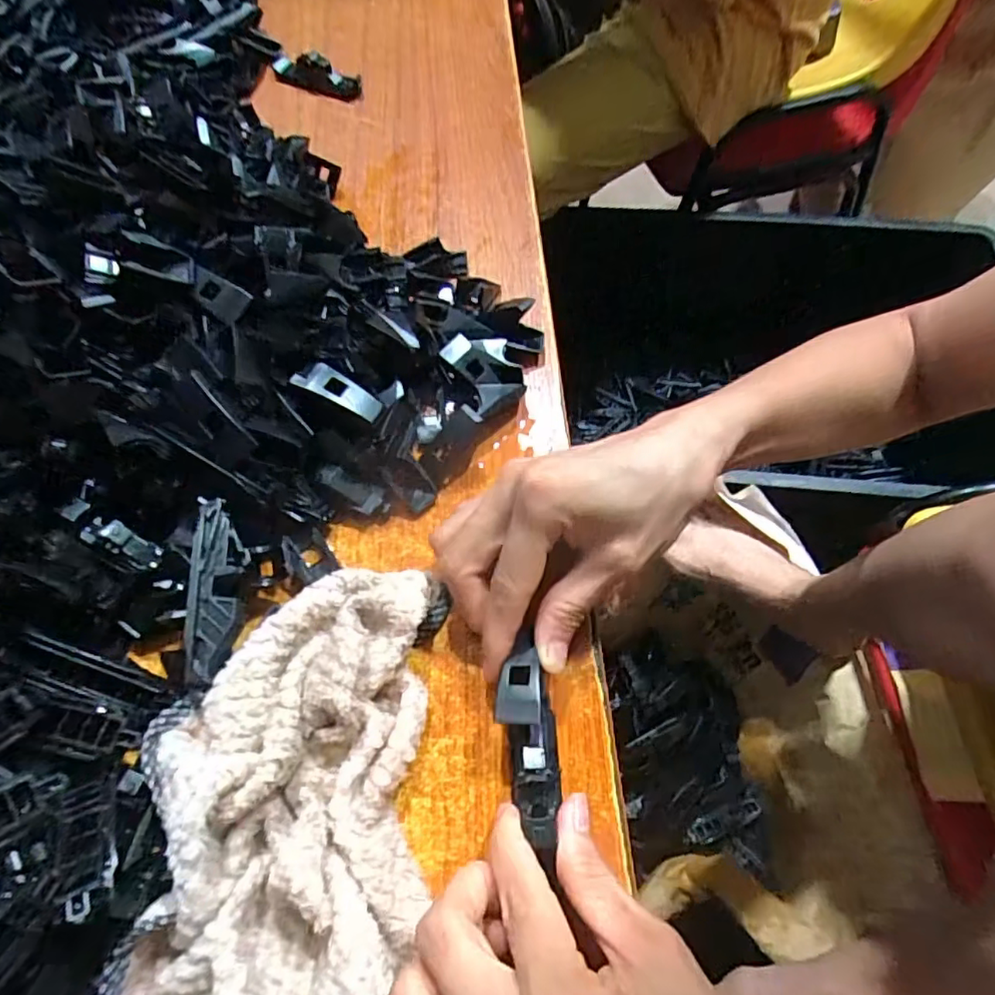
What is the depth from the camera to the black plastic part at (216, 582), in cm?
24.1
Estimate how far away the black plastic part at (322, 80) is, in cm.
44.6
